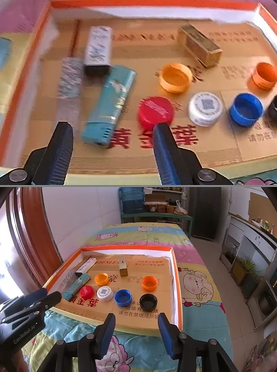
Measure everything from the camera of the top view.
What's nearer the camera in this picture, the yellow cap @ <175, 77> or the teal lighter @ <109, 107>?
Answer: Looks like the teal lighter.
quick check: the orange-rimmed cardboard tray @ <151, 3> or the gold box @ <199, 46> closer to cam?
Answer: The gold box is closest.
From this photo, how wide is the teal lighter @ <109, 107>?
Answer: 2.2 cm or so.
